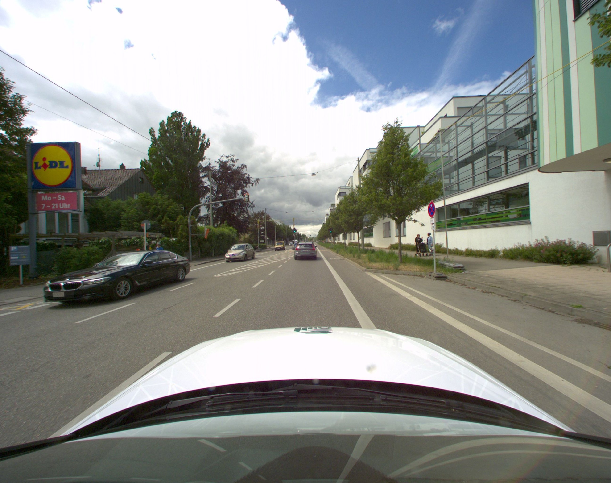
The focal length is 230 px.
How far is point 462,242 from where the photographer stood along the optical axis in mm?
17346

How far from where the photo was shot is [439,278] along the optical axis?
8491 millimetres

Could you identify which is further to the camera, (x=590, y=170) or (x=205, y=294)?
(x=590, y=170)

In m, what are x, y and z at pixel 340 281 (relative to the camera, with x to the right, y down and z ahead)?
(1.20, 1.55, 8.80)

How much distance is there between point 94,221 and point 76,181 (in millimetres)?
12428

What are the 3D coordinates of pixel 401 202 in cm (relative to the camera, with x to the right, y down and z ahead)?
(418, -170, 1047)

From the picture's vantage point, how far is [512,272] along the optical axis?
8.08 m

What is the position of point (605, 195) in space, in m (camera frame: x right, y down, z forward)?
(11.36, -1.67, 8.77)

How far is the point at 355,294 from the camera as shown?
661 centimetres

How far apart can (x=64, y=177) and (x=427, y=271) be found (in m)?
18.6

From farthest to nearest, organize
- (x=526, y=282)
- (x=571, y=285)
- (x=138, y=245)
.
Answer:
(x=138, y=245), (x=526, y=282), (x=571, y=285)

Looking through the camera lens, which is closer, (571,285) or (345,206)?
(571,285)

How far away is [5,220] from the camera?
11.9 meters

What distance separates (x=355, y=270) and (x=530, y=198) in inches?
384

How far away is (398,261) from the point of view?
11.7 meters

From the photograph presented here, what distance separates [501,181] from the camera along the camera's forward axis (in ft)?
44.7

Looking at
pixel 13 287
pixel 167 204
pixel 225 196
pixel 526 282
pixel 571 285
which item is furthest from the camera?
pixel 225 196

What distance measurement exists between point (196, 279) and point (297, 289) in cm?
558

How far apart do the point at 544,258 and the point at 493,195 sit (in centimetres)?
762

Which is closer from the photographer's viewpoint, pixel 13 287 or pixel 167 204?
pixel 13 287

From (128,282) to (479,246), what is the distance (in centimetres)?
1927

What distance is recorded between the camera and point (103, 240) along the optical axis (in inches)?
703

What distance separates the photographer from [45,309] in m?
6.34
